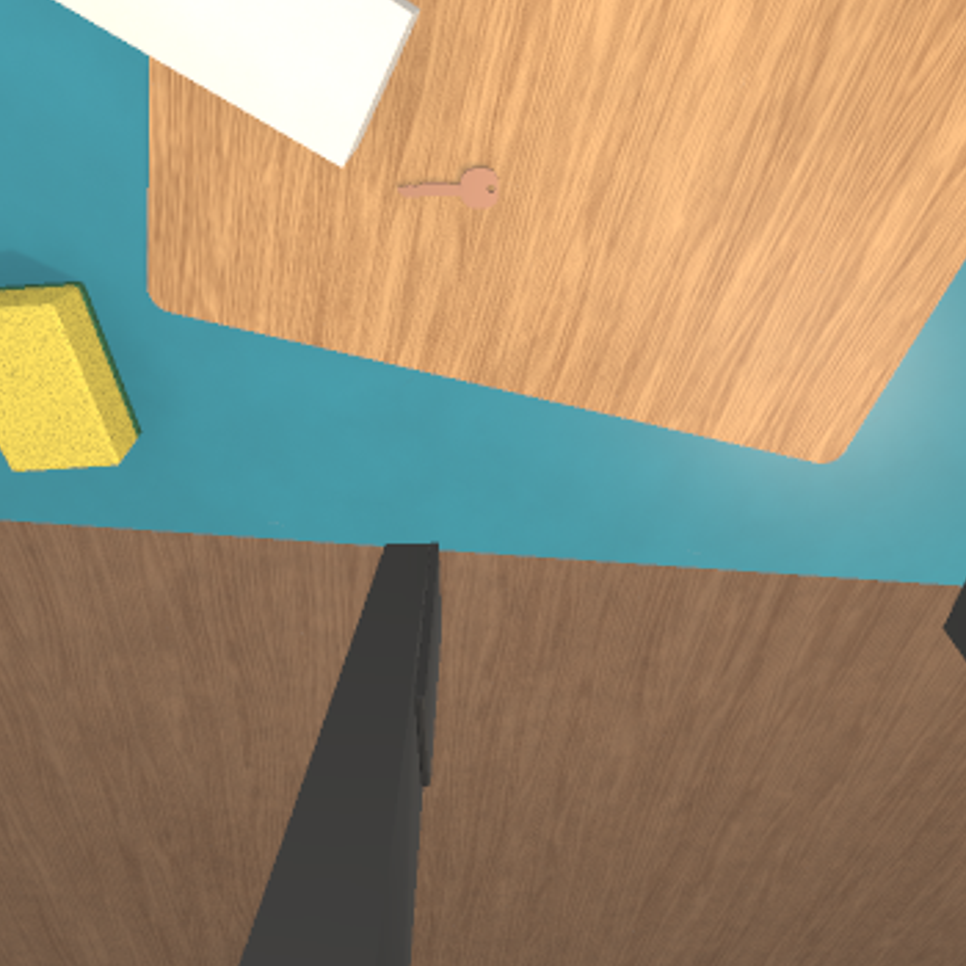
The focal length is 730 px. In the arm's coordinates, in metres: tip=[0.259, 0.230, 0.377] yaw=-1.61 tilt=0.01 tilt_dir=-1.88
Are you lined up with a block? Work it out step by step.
Block: pixel (241, 20)
Spot straight below the gripper: (547, 166)
Error right in the picture ≈ -0.124 m
Error up in the picture ≈ 0.061 m
Picture right, in the arm's axes = (cos(yaw), sin(yaw)) = (cos(-1.61), sin(-1.61)) = (-0.039, -0.999)
Picture up, in the arm's axes = (-sin(yaw), cos(yaw)) = (0.999, -0.039)
Move = error right × picture right + error up × picture up = -0.124 × (-0.039, -0.999) + 0.061 × (0.999, -0.039) = (0.066, 0.121) m
Goal = tip + move = (0.259, 0.230) + (0.066, 0.121) = (0.325, 0.351) m
Distance to move = √(0.066² + 0.121²) = 0.138 m
Lined up (within 0.02 m)? 0.138 ≥ 0.02, so no
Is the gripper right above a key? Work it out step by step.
Key: pixel (465, 189)
Spot straight below the gripper: (547, 166)
Error right in the picture ≈ -0.041 m
Error up in the picture ≈ -0.010 m
Picture right, in the arm's axes = (cos(yaw), sin(yaw)) = (cos(-1.61), sin(-1.61)) = (-0.039, -0.999)
Picture up, in the arm's axes = (-sin(yaw), cos(yaw)) = (0.999, -0.039)
Move = error right × picture right + error up × picture up = -0.041 × (-0.039, -0.999) + (-0.010) × (0.999, -0.039) = (-0.008, 0.041) m
Goal = tip + move = (0.259, 0.230) + (-0.008, 0.041) = (0.251, 0.271) m
Distance to move = √((-0.008)² + 0.041²) = 0.042 m
Lined up (within 0.02 m)? 0.042 ≥ 0.02, so no
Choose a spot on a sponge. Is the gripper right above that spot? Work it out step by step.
Sponge: pixel (40, 373)
Spot straight below the gripper: (547, 166)
Error right in the picture ≈ -0.259 m
Error up in the picture ≈ -0.096 m
Picture right, in the arm's axes = (cos(yaw), sin(yaw)) = (cos(-1.61), sin(-1.61)) = (-0.039, -0.999)
Picture up, in the arm's axes = (-sin(yaw), cos(yaw)) = (0.999, -0.039)
Move = error right × picture right + error up × picture up = -0.259 × (-0.039, -0.999) + (-0.096) × (0.999, -0.039) = (-0.086, 0.262) m
Goal = tip + move = (0.259, 0.230) + (-0.086, 0.262) = (0.173, 0.492) m
Distance to move = √((-0.086)² + 0.262²) = 0.276 m
Lined up (within 0.02 m)? 0.276 ≥ 0.02, so no
